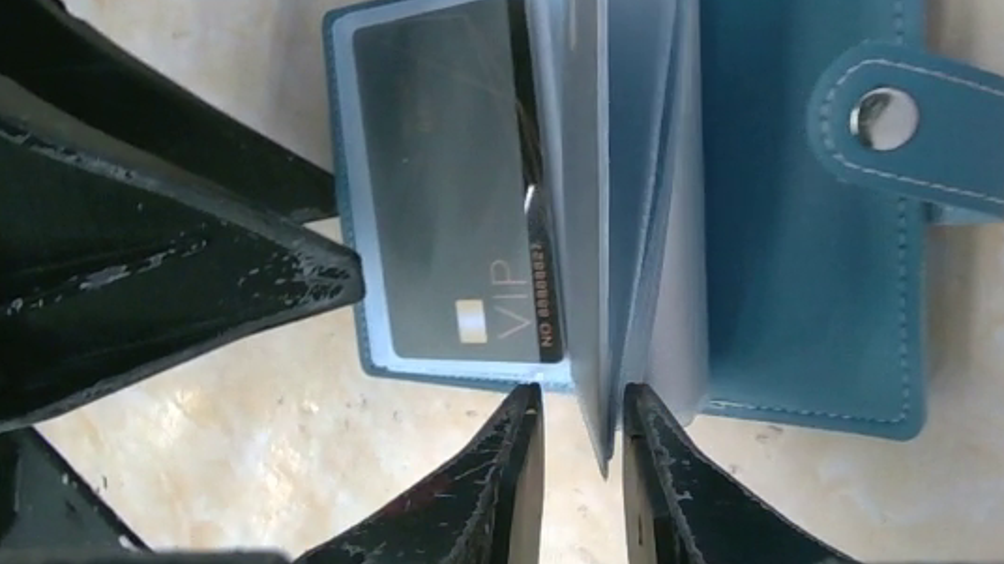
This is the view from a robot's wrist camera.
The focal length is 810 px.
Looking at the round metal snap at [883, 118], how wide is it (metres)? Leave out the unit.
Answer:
0.010
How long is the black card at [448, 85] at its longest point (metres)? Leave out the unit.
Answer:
0.083
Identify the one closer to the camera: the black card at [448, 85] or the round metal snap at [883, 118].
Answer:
round metal snap
